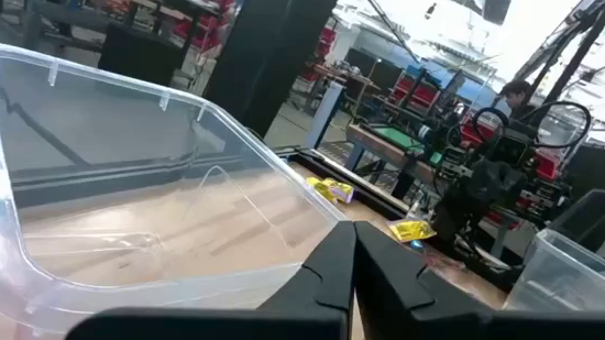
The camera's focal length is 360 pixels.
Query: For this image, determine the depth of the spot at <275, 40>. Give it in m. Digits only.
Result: 2.777
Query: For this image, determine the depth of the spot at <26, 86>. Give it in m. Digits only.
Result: 0.331
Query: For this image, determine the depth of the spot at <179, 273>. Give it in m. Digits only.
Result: 0.351
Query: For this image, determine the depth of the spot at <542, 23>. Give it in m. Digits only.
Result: 4.056
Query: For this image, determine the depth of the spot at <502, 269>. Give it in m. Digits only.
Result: 0.722
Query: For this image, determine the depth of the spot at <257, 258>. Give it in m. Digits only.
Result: 0.426
